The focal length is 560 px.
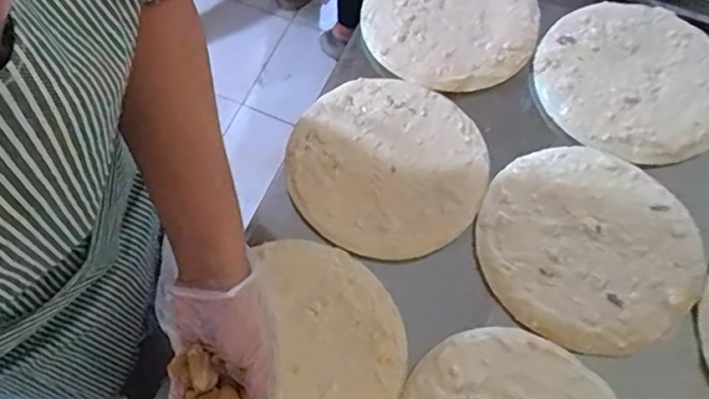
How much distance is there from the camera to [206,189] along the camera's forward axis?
0.398 m

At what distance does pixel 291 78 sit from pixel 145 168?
3.672 ft

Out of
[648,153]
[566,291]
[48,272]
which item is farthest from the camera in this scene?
[648,153]

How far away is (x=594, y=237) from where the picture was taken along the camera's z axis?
0.602 meters

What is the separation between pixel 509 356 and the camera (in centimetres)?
55.5

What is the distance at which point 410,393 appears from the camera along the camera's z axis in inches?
21.21

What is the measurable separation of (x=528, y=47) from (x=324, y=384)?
1.448 ft

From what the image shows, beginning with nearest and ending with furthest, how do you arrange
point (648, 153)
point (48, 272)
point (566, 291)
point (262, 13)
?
point (48, 272)
point (566, 291)
point (648, 153)
point (262, 13)

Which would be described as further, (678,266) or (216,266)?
(678,266)

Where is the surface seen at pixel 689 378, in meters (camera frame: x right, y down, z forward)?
(0.366, 0.197, 0.710)

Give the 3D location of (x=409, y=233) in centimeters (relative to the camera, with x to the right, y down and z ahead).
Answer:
(5.2, 3.4, 59.3)

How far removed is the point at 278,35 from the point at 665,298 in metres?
1.208

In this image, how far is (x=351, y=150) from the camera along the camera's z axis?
2.009ft

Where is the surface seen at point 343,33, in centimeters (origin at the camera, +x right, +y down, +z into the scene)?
(-3.5, -43.5, 145.6)

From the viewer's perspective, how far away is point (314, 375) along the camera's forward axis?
1.729ft

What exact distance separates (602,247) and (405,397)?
0.244 meters

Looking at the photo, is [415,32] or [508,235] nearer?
[508,235]

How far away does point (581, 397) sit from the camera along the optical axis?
1.786ft

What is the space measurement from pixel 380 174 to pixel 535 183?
158mm

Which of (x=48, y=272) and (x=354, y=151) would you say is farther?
(x=354, y=151)

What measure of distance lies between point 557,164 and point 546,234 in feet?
0.271

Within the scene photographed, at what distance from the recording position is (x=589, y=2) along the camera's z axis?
0.742 metres

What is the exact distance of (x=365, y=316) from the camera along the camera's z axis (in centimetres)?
55.0
